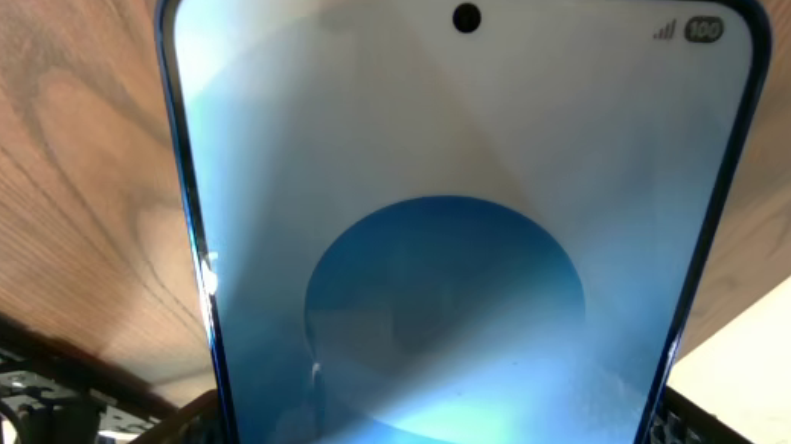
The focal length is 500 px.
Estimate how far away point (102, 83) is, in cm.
21.3
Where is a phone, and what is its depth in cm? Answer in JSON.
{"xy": [461, 133], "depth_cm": 6.6}
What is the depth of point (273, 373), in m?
0.082
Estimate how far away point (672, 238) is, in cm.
7.1
